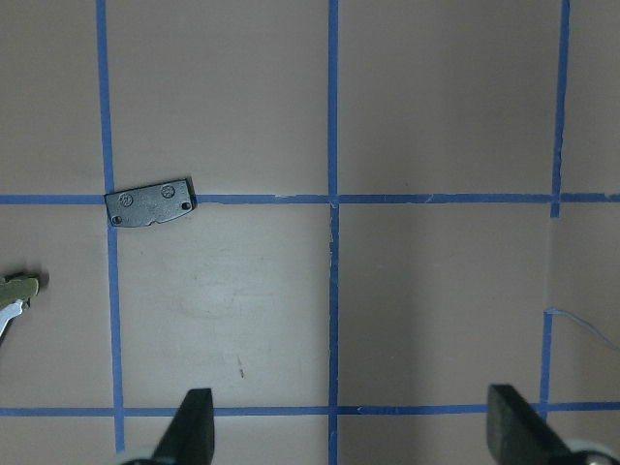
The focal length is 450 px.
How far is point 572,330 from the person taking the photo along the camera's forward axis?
0.504m

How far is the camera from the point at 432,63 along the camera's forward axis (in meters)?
0.472

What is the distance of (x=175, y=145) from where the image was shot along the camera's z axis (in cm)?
47.6

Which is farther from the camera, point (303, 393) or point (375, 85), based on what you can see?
point (303, 393)

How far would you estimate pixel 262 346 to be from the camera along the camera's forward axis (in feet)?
1.641

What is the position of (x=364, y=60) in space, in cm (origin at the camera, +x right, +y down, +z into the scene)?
(5.5, -18.2, 47.1)

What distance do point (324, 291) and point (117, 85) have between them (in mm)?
308

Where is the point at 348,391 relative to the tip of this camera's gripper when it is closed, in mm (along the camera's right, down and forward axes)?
(28, 120, 347)

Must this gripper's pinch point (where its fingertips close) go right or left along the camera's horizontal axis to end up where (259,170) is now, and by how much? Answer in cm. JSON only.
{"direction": "left", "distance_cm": 7.0}

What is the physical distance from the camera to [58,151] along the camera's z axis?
1.558ft

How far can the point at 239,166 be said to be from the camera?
480 millimetres

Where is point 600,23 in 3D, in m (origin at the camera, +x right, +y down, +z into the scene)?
(0.303, -0.222, 0.471)

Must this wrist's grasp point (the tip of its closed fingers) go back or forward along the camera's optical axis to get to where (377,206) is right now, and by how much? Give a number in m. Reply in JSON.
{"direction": "forward", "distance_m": 0.326}

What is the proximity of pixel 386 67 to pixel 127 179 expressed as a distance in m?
0.299

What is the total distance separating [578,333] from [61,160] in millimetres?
598

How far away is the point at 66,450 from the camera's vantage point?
509 millimetres

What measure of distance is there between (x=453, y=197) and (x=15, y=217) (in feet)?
1.549

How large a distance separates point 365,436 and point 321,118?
359mm

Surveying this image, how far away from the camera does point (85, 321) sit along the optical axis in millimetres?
494

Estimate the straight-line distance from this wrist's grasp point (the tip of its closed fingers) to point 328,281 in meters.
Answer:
0.334

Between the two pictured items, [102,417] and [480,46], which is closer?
[480,46]

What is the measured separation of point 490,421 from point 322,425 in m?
0.403

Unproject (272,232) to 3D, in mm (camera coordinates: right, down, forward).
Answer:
(-43, -3, 487)

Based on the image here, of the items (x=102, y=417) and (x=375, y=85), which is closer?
(x=375, y=85)

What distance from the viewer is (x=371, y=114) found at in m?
0.476
